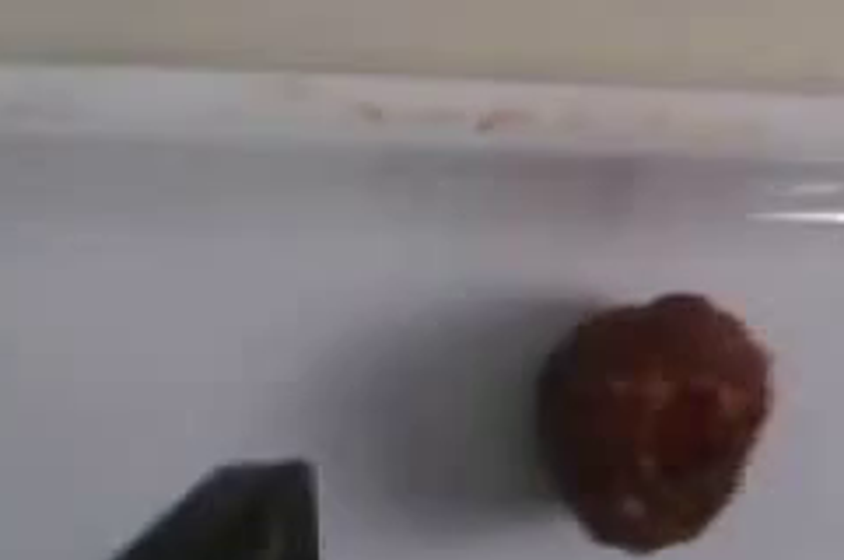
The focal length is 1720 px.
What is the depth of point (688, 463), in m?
0.174
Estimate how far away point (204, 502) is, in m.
0.108
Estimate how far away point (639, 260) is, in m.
0.190
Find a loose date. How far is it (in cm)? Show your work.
Pixel: (660, 418)
Endpoints: (654, 299), (654, 551)
Size in the image = 551 − 299 = 252 px
Actual size ≈ 2.6 cm
Distance = focal length × actual size ÷ size in the image = 1720 × 2.6 ÷ 252 = 17.7 cm
